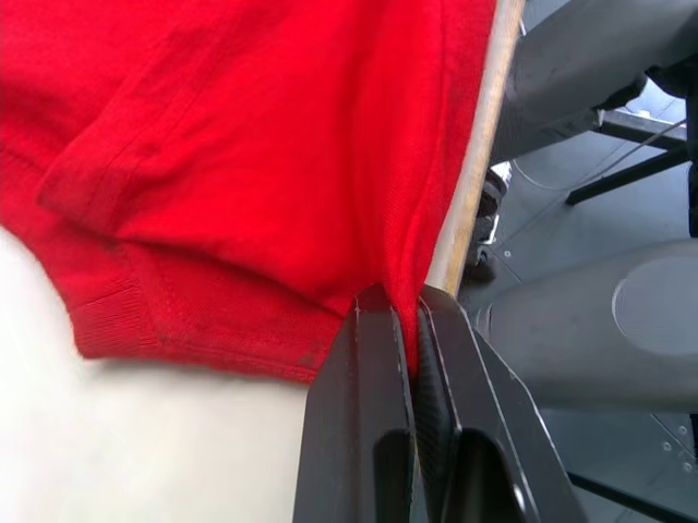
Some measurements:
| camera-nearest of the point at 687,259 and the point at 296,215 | point at 296,215 |
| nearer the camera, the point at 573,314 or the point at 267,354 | point at 267,354 |
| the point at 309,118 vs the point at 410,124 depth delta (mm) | 34 |
